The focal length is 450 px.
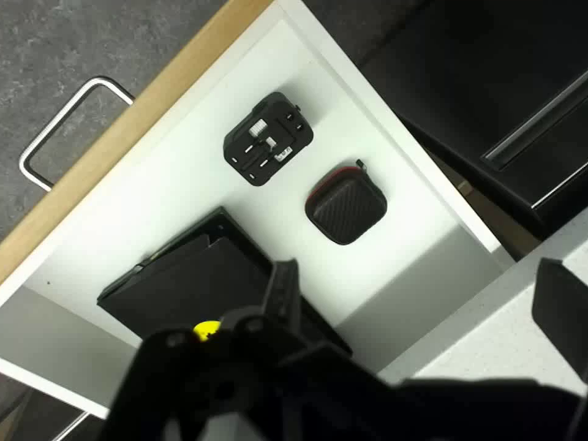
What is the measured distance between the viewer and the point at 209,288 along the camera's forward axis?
443 millimetres

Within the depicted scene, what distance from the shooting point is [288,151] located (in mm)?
405

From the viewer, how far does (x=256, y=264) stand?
0.440 m

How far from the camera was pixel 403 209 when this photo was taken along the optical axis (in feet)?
1.598

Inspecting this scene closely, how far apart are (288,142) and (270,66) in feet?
0.216

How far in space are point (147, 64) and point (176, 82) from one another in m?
0.863

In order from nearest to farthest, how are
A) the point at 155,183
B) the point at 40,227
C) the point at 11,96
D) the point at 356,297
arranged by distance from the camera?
the point at 40,227 < the point at 155,183 < the point at 356,297 < the point at 11,96

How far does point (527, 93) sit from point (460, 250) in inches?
9.95

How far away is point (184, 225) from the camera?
45.7 cm

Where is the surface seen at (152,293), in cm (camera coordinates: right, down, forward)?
(-13.5, 7.0, 44.3)

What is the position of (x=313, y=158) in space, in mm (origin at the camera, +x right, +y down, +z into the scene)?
(19, -61, 444)

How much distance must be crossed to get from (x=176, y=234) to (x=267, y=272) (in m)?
0.099

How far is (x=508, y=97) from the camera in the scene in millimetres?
612

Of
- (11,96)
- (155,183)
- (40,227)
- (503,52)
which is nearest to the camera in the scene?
(40,227)

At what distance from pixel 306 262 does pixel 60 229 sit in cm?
25.7

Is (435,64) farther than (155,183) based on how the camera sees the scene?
Yes

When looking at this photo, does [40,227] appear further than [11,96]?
No

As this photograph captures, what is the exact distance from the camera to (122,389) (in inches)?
3.76

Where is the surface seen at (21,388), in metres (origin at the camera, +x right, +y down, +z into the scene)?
(-0.828, 0.512, 1.441)

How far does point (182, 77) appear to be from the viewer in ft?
0.965

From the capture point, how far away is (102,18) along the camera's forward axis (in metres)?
1.019

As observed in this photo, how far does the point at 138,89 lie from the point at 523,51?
2.750 feet

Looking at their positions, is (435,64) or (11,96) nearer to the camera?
(435,64)
